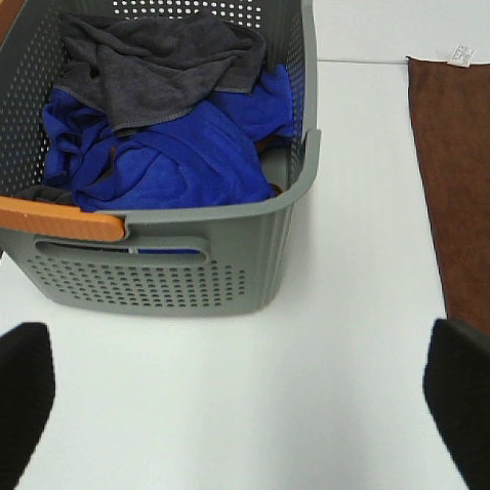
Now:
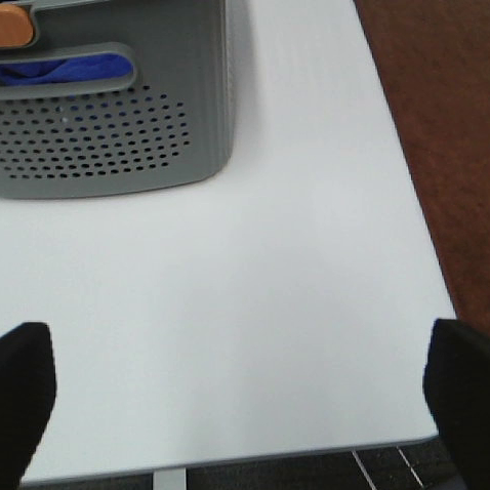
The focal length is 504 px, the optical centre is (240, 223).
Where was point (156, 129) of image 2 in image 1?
[216, 284]
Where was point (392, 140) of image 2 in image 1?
[434, 296]
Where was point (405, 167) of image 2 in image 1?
hidden
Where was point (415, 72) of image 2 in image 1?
[465, 219]
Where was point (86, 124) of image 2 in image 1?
[153, 278]
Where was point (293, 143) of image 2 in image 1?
[338, 283]
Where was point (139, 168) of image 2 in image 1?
[194, 305]
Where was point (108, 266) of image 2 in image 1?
[152, 394]
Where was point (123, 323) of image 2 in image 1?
[161, 460]
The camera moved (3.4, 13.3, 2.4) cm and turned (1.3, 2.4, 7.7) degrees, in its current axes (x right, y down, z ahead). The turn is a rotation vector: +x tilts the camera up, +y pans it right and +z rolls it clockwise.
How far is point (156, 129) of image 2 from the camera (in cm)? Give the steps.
Same point in image 1: (216, 284)
Lens distortion: small
Without the rotation = (216, 284) rotated by (-1.3, -2.4, -7.7) degrees = (204, 300)
Parallax in y = 300 - 129 = 171 px
Pixels from centre = 300 - 223 = 77 px
Depth = (focal length × move down - pixels from centre × move ahead) / parallax = (504 × 13.3 - 77 × 2.4) / 171 = (6703.2 - 184.8) / 171 = 6518.4 / 171 = 38.1 cm
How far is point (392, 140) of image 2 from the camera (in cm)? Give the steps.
Same point in image 1: (434, 296)
Lens distortion: small
Without the rotation = (434, 296) rotated by (-1.3, -2.4, -7.7) degrees = (419, 282)
Parallax in y = 282 - 140 = 142 px
Pixels from centre = 282 - 223 = 59 px
Depth = (focal length × move down - pixels from centre × move ahead) / parallax = (504 × 13.3 - 59 × 2.4) / 142 = (6703.2 - 141.6) / 142 = 6561.6 / 142 = 46.2 cm
